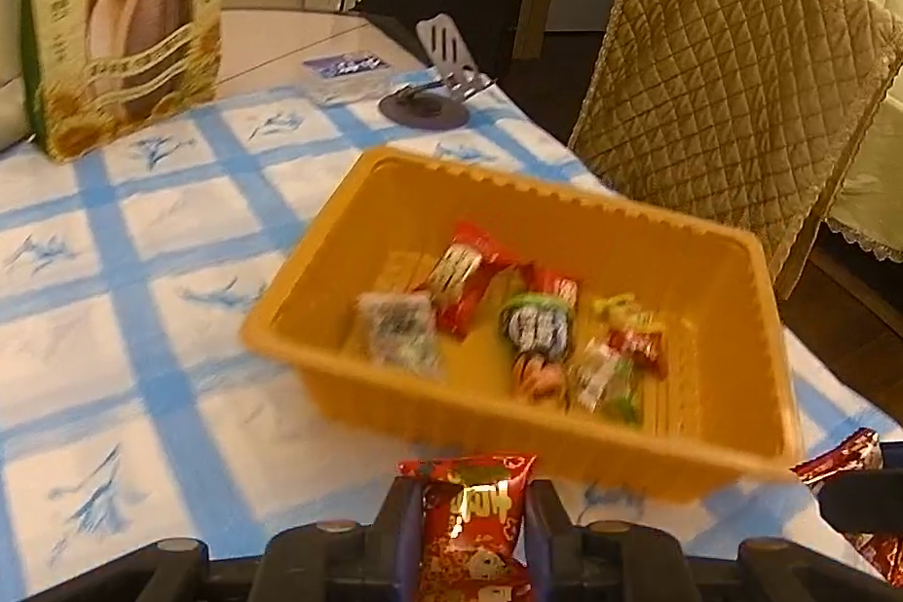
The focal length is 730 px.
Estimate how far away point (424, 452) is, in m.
0.370
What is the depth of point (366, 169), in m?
0.452
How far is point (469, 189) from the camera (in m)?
0.474
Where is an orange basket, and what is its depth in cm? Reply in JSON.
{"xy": [720, 420], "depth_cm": 39.9}
